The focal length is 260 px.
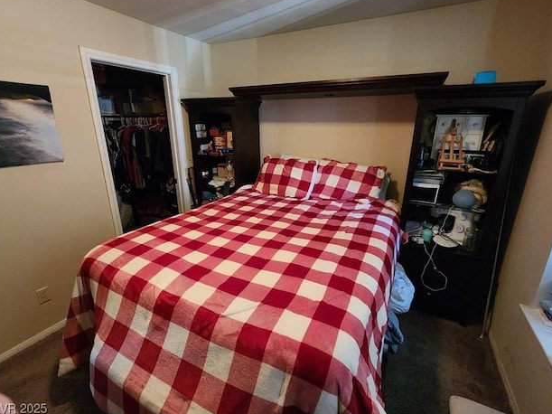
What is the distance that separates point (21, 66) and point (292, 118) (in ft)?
6.63

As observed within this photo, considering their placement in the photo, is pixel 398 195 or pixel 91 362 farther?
pixel 398 195

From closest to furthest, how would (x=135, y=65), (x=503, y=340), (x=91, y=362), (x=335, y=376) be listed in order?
(x=335, y=376) → (x=91, y=362) → (x=503, y=340) → (x=135, y=65)

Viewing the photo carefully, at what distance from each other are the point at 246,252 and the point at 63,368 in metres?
1.12

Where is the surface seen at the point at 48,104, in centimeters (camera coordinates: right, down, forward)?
(-149, -67, 169)

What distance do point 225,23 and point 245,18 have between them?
21 cm

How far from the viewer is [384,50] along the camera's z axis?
2104 mm

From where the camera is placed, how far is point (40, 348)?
5.88 ft

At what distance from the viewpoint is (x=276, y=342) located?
83cm

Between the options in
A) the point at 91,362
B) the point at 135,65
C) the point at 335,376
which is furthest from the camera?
the point at 135,65

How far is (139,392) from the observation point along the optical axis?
1.03 meters

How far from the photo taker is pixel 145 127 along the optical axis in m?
3.12

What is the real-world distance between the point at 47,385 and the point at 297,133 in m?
2.64

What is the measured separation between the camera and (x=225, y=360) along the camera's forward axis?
90cm

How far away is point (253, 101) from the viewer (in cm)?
262

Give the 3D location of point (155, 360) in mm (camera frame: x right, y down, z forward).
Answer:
(-483, 617, 1047)

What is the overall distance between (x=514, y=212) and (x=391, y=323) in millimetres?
1197

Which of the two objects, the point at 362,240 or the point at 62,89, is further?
the point at 62,89

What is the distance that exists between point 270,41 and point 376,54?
1.04m

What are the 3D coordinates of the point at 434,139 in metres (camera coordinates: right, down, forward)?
(1.19, -0.51, 1.90)

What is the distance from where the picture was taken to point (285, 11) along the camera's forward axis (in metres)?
1.99

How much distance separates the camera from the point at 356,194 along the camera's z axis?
210 cm
